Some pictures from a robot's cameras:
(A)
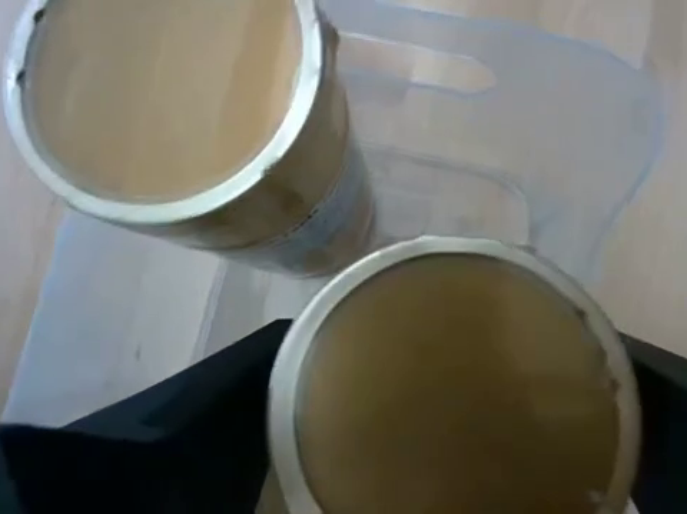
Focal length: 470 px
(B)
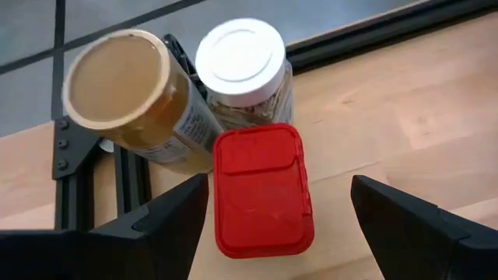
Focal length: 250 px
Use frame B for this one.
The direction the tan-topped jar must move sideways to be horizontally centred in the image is right.
